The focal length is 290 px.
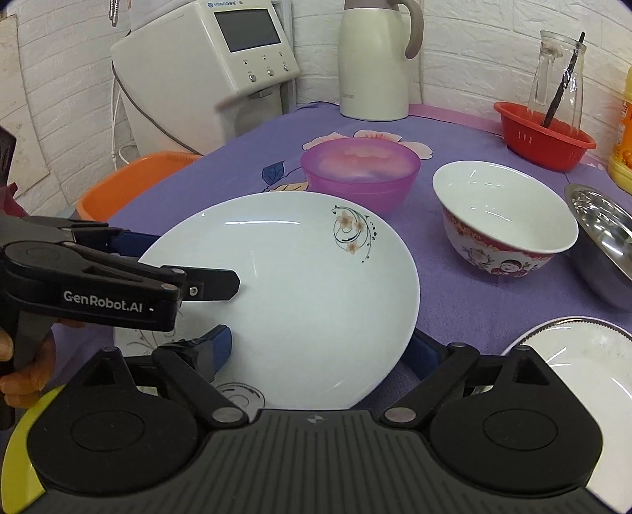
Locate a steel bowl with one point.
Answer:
(604,237)

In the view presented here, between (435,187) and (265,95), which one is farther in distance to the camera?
(265,95)

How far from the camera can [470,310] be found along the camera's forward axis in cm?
16.8

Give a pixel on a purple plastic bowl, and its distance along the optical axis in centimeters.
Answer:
(360, 170), 28.0 centimeters

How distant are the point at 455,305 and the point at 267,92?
56.5 centimetres

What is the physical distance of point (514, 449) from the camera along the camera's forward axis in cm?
3.8

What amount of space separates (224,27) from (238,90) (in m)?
0.139

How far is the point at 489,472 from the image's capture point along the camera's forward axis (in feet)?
0.112

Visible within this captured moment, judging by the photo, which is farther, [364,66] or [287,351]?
[364,66]

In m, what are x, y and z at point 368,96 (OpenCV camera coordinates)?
(0.088, -0.273, 0.444)

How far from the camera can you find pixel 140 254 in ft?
0.642

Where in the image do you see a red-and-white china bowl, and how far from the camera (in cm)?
[502, 214], 20.8 cm

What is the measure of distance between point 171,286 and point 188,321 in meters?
0.051

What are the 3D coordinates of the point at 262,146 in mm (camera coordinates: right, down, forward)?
(-76, -157, 393)

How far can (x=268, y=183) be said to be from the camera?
1.003ft

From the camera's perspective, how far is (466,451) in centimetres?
4.1

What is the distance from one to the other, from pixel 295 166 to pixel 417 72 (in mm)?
382

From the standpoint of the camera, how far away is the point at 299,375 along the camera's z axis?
132mm

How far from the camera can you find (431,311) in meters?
0.171

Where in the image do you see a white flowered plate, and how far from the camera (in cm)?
(300, 293), 16.6 cm
